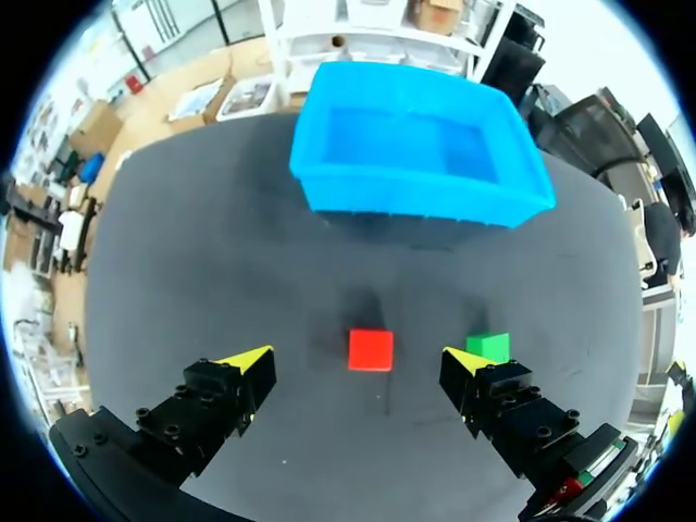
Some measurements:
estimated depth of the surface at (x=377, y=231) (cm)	20.4
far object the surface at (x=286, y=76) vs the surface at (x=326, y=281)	surface at (x=286, y=76)
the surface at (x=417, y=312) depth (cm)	19.0
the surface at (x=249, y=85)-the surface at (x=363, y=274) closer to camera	surface at (x=363, y=274)
